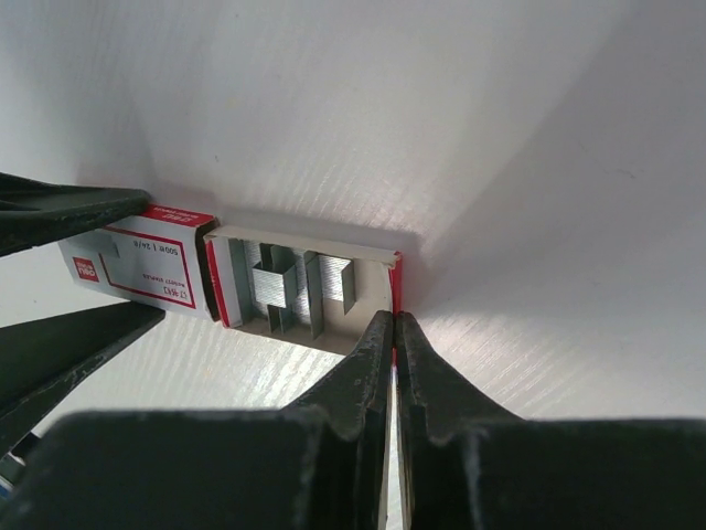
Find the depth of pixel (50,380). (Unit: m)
about 0.156 metres

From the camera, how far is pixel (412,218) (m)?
about 0.138 metres

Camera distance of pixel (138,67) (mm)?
about 156 millimetres

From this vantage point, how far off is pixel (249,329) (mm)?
about 173 millimetres

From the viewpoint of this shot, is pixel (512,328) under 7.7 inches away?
yes

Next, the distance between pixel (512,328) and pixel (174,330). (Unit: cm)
about 14.2 centimetres

